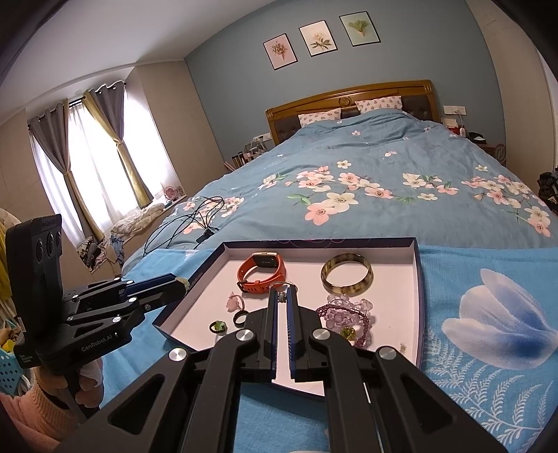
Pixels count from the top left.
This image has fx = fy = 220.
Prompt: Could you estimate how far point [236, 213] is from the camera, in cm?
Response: Roughly 69.0 centimeters

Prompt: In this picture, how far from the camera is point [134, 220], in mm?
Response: Roughly 1871 millimeters

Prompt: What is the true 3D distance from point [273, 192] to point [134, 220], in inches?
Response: Roughly 76.0 inches

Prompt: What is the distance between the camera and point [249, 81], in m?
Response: Roughly 1.982 meters

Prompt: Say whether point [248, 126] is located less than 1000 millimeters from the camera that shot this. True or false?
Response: False

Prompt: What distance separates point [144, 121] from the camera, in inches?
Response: Roughly 75.8 inches

